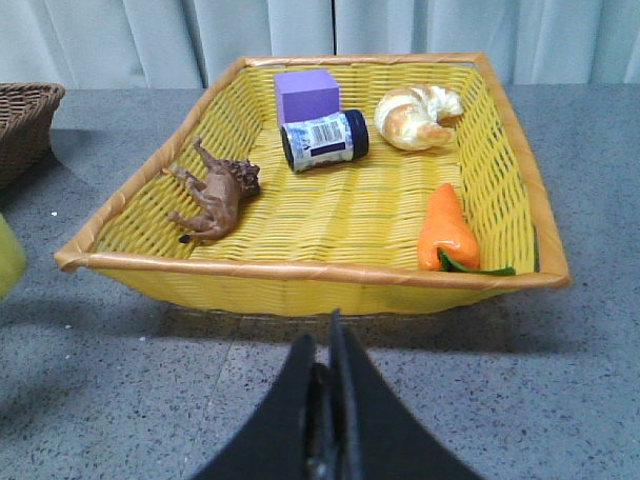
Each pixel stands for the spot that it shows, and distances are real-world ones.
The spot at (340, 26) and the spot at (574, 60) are 30.5 cm apart.
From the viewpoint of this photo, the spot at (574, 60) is 67.2 cm away.
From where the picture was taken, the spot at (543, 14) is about 64.2 cm away.
